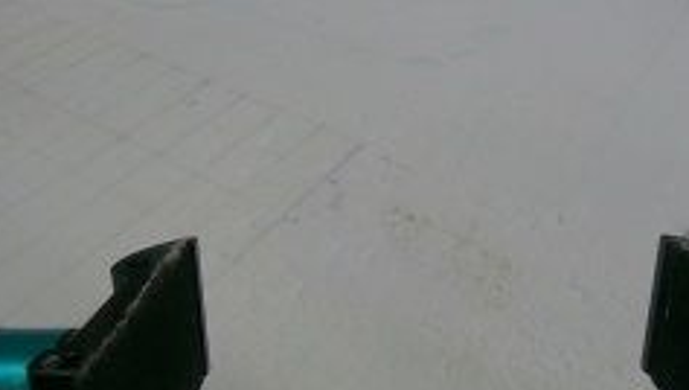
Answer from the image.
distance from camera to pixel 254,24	12in
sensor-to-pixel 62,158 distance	9in
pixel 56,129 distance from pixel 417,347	7in
